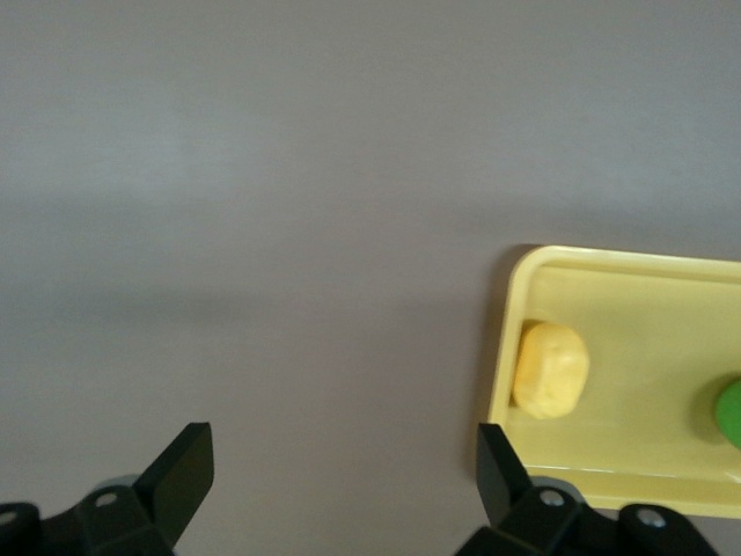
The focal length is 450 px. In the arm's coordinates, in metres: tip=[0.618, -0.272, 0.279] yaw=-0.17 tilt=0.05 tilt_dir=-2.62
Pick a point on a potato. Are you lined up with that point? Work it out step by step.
Potato: pixel (550, 370)
Going straight down, the gripper lands at: (374, 312)
Gap right in the image ≈ 0.158 m
Gap up in the image ≈ -0.048 m
Image right, in the arm's axes = (cos(yaw), sin(yaw)) = (cos(-0.17), sin(-0.17)) = (0.986, -0.169)
Image up, in the arm's axes = (-sin(yaw), cos(yaw)) = (0.169, 0.986)
Move = gap right × image right + gap up × image up = 0.158 × (0.986, -0.169) + (-0.048) × (0.169, 0.986) = (0.148, -0.074) m
Target = tip + move = (0.618, -0.272) + (0.148, -0.074) = (0.766, -0.346) m
Length of the move = √(0.148² + (-0.074)²) = 0.165 m
Lined up (within 0.02 m)? 0.165 ≥ 0.02, so no
